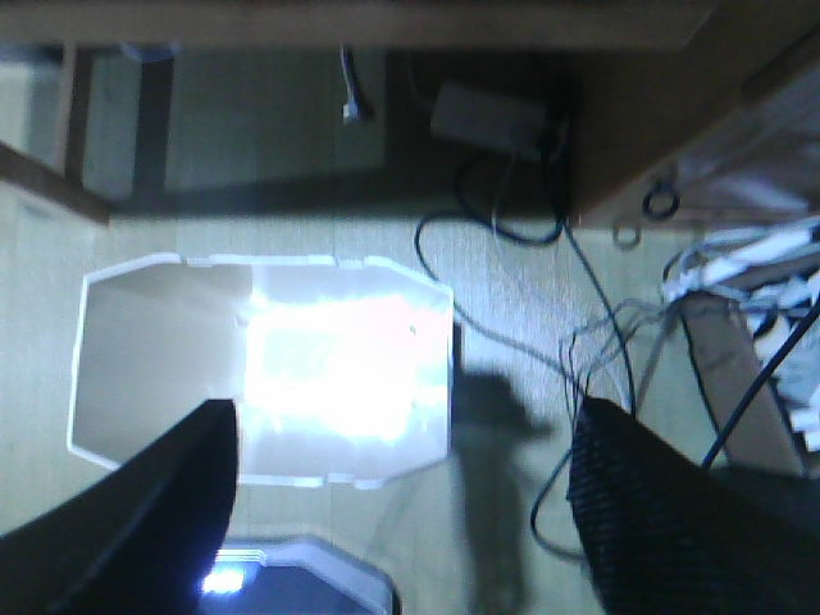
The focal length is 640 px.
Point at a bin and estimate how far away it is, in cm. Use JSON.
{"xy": [263, 372], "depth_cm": 85.1}
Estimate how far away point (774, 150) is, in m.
0.57
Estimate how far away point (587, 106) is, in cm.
93.8
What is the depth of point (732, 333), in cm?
91.3
